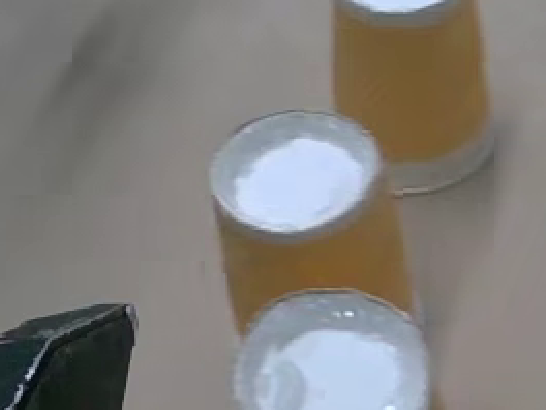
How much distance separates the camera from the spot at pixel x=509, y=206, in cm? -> 33.5
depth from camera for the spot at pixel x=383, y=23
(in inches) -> 11.8
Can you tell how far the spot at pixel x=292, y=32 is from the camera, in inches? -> 17.2
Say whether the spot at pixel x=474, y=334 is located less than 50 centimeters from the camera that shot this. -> Yes.
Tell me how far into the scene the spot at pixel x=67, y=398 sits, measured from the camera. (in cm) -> 7.7
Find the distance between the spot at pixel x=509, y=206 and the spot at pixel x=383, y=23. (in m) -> 0.094
